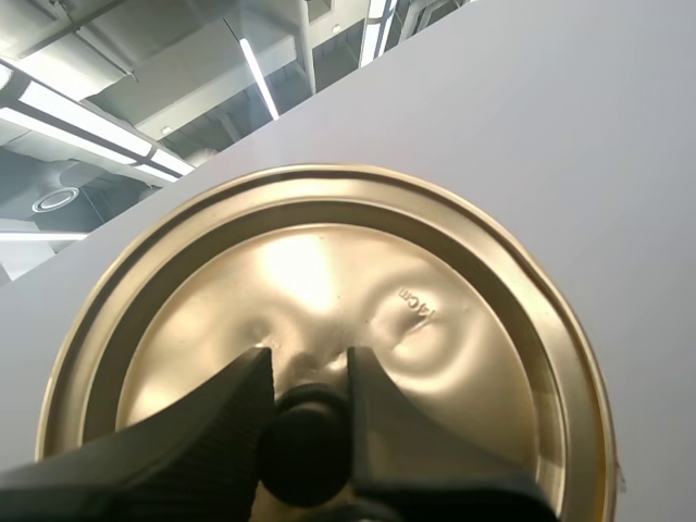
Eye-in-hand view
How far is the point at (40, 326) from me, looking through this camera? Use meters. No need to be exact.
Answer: About 0.34 meters
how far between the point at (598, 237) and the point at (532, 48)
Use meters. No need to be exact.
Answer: About 0.18 meters
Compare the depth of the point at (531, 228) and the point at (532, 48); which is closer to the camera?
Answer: The point at (531, 228)
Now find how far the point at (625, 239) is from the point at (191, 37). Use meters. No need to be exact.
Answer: About 2.27 meters
